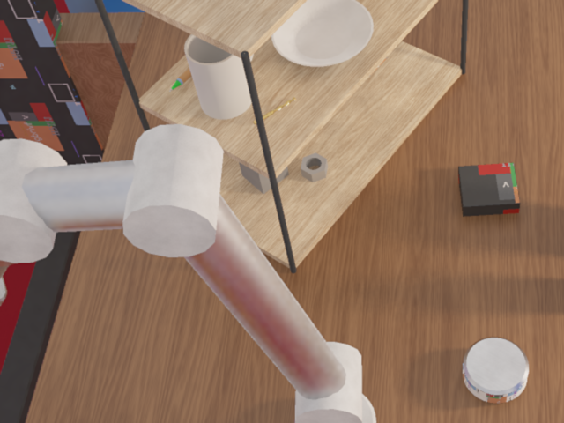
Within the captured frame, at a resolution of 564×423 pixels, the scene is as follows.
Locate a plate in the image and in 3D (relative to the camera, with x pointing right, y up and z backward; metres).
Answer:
[324,33], at (0.062, 0.257, -1.360)

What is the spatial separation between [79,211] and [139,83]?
88.5cm

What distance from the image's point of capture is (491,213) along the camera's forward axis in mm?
1425

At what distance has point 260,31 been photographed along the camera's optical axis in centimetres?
106.4

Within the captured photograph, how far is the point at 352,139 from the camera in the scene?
1.534 m

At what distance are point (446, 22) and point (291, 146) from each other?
56.6cm

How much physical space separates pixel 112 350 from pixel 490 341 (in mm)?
539

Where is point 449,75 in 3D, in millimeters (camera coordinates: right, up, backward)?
(282, 229, -1587)

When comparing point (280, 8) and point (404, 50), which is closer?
point (280, 8)

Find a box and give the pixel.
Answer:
(488, 189)

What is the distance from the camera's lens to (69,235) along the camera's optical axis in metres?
2.358

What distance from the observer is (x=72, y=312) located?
142.5 cm

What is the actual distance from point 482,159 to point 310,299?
36.2 cm

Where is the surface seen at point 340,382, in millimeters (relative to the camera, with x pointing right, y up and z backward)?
(69, -200, -1109)

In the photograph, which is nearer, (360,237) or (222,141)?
(222,141)

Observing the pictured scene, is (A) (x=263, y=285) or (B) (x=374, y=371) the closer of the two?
(A) (x=263, y=285)

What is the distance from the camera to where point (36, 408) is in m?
1.340

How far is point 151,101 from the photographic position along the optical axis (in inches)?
52.43

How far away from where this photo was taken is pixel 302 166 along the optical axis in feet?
4.882
